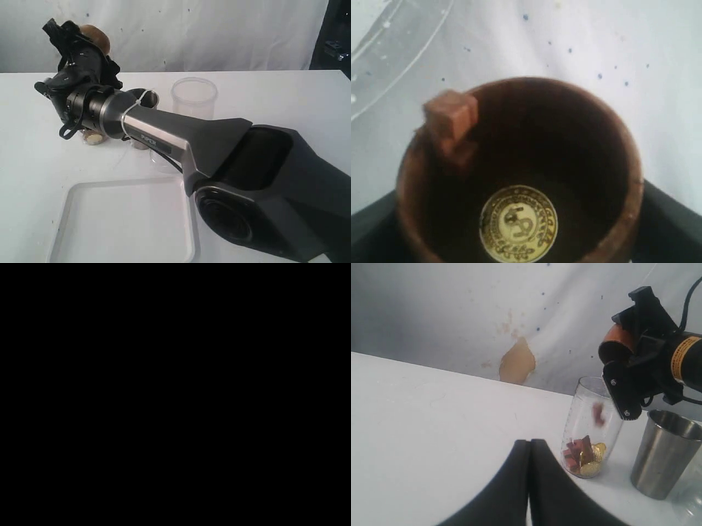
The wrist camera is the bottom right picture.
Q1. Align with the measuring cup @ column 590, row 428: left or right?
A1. Right

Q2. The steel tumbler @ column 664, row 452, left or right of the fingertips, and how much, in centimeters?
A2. Right 20.0 cm

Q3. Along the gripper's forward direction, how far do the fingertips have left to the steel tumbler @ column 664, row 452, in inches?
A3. 9.2 in

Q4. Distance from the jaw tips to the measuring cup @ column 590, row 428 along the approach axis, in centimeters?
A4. 24.8 cm

